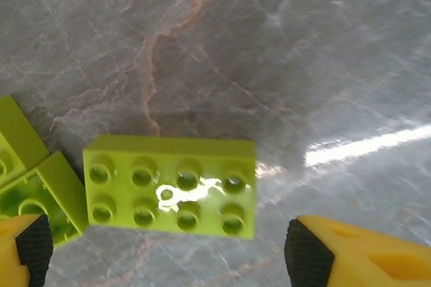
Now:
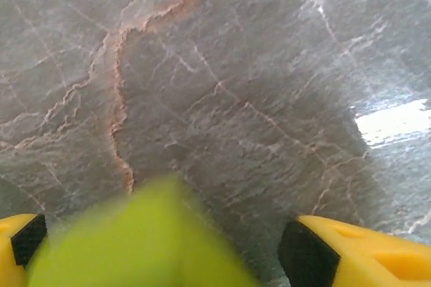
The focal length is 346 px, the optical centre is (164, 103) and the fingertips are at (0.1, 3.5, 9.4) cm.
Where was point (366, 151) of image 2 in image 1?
[311, 114]
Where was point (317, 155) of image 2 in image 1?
[279, 117]
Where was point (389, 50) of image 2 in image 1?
[320, 48]
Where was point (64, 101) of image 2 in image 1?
[117, 81]
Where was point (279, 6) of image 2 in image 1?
[252, 21]
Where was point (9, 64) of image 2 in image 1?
[82, 57]
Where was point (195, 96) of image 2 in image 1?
[200, 78]
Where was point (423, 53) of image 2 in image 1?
[341, 50]
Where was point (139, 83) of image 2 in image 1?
[165, 69]
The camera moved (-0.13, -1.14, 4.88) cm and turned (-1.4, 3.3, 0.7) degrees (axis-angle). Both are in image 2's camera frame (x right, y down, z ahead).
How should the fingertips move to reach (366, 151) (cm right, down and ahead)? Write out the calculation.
Match in image 1: (311, 114)
Lens distortion: small
With the camera's turn undone = (311, 114) rotated by (1.4, -3.3, -0.7) degrees = (288, 104)
Parallax in x = 288 - 366 = -78 px
Pixels from centre = 288 - 164 = 124 px
Depth = (focal length × move right - pixels from centre × move ahead) / parallax = (346 × (-0.13) - 124 × 4.88) / (-78) = (-44.98 - 605.12) / (-78) = -650.1 / (-78) = 8.3 cm
Right of the camera = (x - centre x) × depth / focal length = (366 - 164) × 8.3 / 346 = 4.8 cm
Down from the camera = (y - centre y) × depth / focal length = (151 - 103) × 8.3 / 346 = 1.2 cm
Offset = (right, down, depth) - fingertips = (4.8, 1.2, 8.3) - (0.1, 3.5, 9.4) = (4.7, -2.3, -1.1) cm
Between the fingers? no
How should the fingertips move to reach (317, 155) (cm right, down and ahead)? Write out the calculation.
Match in image 1: (279, 117)
Lens distortion: small
With the camera's turn undone = (279, 117) rotated by (1.4, -3.3, -0.7) degrees = (257, 107)
Parallax in x = 257 - 317 = -60 px
Pixels from centre = 257 - 164 = 93 px
Depth = (focal length × move right - pixels from centre × move ahead) / parallax = (346 × (-0.13) - 93 × 4.88) / (-60) = (-44.98 - 453.84) / (-60) = -498.82 / (-60) = 8.3 cm
Right of the camera = (x - centre x) × depth / focal length = (317 - 164) × 8.3 / 346 = 3.7 cm
Down from the camera = (y - centre y) × depth / focal length = (155 - 103) × 8.3 / 346 = 1.2 cm
Offset = (right, down, depth) - fingertips = (3.7, 1.2, 8.3) - (0.1, 3.5, 9.4) = (3.6, -2.3, -1.1) cm
Between the fingers? no
